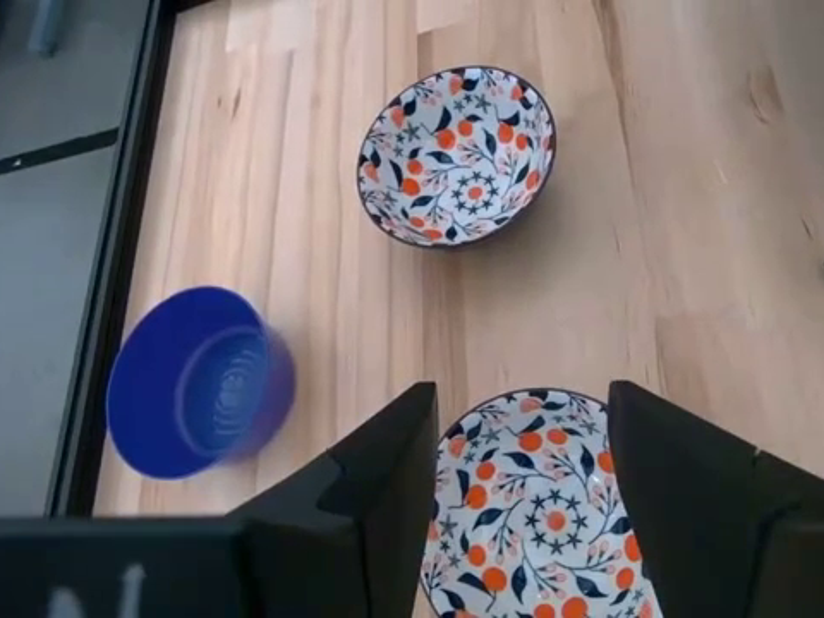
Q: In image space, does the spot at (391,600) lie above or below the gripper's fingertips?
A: Below.
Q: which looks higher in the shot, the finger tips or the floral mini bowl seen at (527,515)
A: The finger tips.
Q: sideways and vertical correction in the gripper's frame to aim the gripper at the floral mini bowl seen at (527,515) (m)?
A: 0.016 m right, 0.141 m down.
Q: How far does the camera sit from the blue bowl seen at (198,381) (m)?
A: ~0.387 m.
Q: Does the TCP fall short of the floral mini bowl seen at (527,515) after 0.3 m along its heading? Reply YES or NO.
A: NO.
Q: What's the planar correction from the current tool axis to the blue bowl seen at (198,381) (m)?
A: 0.206 m left, 0.121 m down.
